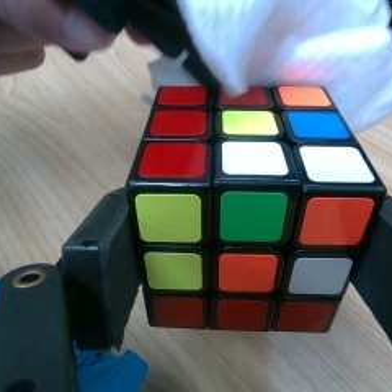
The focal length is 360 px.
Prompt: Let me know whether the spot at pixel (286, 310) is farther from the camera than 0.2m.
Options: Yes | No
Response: No

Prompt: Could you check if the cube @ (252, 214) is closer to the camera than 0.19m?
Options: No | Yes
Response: Yes

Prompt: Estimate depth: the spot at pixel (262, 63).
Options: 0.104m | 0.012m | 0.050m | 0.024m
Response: 0.104m

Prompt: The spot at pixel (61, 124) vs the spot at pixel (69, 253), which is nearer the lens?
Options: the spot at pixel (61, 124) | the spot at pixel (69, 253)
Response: the spot at pixel (69, 253)

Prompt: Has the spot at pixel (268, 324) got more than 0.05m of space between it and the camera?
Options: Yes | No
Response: Yes

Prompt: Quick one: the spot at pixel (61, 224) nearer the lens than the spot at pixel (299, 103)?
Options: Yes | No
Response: No

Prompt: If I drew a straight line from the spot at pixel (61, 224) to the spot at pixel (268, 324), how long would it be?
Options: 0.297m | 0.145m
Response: 0.145m

